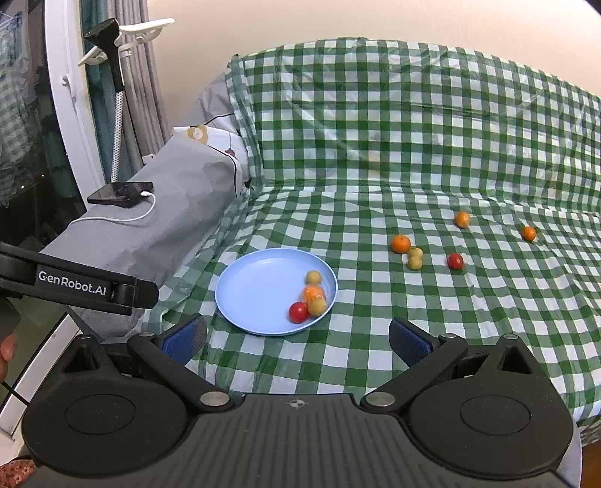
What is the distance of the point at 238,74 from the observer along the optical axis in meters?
0.705

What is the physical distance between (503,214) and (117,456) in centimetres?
81.2

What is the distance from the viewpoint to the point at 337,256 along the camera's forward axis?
54.8 centimetres

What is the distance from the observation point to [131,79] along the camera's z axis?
2.230ft

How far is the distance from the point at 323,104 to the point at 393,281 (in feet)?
1.725

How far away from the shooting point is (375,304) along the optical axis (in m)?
0.435

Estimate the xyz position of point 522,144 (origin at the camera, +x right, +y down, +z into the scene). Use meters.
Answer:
(0.663, -0.317, 0.587)

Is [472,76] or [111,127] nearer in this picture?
[472,76]

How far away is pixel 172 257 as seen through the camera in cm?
50.2

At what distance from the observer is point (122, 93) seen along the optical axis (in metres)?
0.661

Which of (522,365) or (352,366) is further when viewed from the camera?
(352,366)

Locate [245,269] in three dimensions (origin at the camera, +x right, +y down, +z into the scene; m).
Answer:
(-0.095, 0.032, 0.510)

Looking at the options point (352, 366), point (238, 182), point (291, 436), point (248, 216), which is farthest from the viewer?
point (238, 182)

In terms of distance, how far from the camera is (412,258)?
49.7 cm

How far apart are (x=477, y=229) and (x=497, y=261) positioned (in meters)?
0.111

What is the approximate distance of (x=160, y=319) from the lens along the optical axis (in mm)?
364

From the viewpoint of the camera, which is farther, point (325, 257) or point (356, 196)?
point (356, 196)

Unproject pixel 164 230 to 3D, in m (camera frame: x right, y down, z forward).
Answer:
(-0.242, -0.039, 0.472)

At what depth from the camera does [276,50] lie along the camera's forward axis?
67.8cm

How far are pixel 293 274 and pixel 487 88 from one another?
0.746m

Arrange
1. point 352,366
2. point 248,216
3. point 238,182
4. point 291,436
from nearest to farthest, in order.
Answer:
point 291,436 < point 352,366 < point 248,216 < point 238,182

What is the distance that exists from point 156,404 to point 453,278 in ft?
1.719

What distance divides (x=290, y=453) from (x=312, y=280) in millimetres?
433
